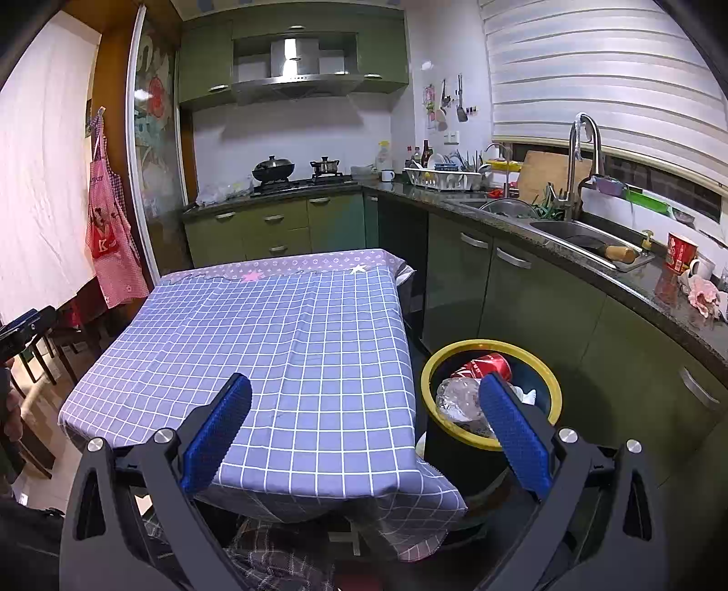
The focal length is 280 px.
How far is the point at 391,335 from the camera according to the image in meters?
0.437

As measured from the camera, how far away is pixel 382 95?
2036mm

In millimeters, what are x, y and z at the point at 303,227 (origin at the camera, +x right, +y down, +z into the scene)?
(-395, -503, 1874)

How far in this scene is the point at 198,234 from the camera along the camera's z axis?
166.8 cm

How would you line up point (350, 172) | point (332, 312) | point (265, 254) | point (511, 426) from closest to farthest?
1. point (511, 426)
2. point (332, 312)
3. point (265, 254)
4. point (350, 172)

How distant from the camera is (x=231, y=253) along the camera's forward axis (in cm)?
180.6

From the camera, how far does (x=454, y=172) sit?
1345 mm

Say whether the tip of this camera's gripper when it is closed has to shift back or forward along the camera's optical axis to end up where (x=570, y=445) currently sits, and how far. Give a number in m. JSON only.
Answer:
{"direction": "back", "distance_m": 0.072}

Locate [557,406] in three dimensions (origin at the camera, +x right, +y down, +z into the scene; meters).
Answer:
(0.293, 0.158, 0.322)

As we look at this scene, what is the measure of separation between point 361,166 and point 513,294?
202.6 cm

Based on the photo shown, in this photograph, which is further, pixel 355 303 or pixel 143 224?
pixel 143 224

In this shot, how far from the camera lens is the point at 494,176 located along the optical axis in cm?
135.4

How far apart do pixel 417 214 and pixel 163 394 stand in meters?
1.164

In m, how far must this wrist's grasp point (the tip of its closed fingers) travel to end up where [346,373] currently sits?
0.244

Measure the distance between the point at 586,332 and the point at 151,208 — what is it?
6.129ft

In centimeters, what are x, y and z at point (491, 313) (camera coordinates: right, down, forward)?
(42.2, 4.1, 83.9)

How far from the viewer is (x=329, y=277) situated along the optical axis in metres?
0.639

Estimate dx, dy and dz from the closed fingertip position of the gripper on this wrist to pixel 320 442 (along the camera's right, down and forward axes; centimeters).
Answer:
(-4.4, 11.4, 14.0)

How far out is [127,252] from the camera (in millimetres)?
1011

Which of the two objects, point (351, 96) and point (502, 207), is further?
point (351, 96)

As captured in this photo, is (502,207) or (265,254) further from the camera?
(265,254)

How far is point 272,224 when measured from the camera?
1801mm

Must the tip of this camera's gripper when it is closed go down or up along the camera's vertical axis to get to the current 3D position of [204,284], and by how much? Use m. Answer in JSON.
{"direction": "up", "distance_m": 0.079}

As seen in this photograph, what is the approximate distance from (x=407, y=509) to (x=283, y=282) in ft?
1.738

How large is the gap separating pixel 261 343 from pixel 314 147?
2187mm

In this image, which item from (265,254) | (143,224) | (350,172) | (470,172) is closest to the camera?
(143,224)

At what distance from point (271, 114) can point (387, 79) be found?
0.983 m
